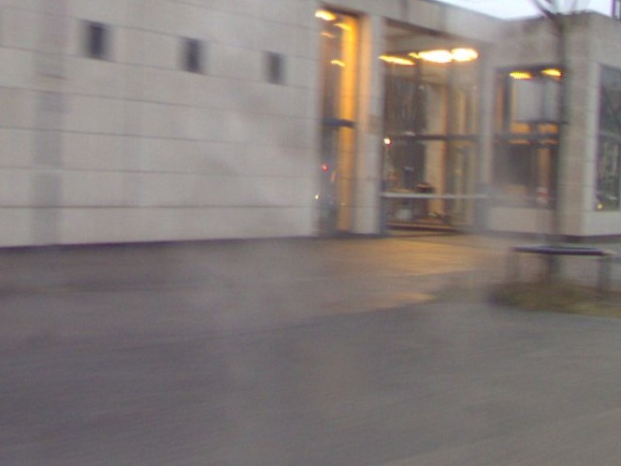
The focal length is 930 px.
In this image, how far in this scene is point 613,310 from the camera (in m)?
12.0

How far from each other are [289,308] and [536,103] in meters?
11.4

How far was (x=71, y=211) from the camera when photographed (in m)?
14.8

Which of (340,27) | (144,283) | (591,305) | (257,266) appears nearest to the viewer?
(144,283)

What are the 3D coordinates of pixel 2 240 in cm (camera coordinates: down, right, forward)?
(14, -468, 1370)

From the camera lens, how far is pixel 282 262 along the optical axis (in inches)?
582

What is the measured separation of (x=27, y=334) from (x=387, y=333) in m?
3.38

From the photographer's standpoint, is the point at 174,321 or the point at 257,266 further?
the point at 257,266

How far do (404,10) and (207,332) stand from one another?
1574 cm

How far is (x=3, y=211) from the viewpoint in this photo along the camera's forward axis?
13709 mm

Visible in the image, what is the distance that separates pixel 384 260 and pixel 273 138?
4215 mm

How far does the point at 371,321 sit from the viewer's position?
31.9ft

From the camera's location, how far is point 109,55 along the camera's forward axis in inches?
604

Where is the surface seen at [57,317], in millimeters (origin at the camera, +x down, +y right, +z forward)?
(772, -2329, 8441)

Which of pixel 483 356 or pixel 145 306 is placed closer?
pixel 483 356

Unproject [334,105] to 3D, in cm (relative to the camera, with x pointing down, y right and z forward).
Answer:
(-271, 46, 2108)

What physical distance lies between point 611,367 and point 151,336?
12.3 feet

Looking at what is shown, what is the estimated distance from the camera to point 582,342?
9.45 meters

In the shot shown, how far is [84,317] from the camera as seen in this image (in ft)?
27.9

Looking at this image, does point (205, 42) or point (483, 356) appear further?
point (205, 42)

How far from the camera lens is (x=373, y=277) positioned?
1361 cm

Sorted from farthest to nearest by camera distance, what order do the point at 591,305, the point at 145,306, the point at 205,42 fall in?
the point at 205,42 → the point at 591,305 → the point at 145,306

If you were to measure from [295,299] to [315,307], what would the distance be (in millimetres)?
582
